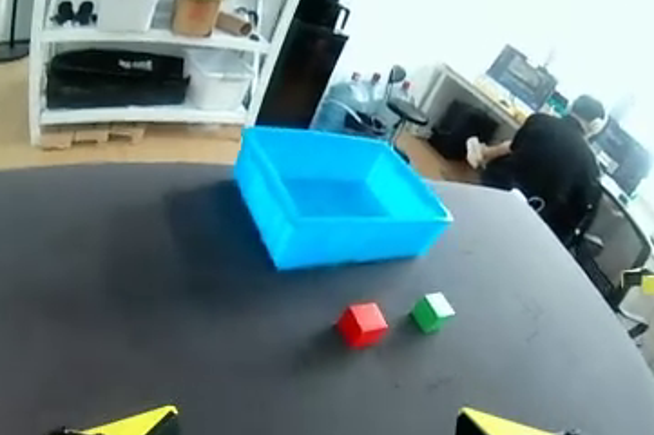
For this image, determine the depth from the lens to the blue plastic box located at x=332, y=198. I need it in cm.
It's about 49.8 centimetres away.
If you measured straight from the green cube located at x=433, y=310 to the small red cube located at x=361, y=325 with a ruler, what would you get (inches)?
They're about 3.8 inches apart.
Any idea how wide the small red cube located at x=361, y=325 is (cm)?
Looks like 4.0 centimetres.
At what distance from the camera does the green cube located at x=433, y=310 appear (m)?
Estimated at 0.386 metres.
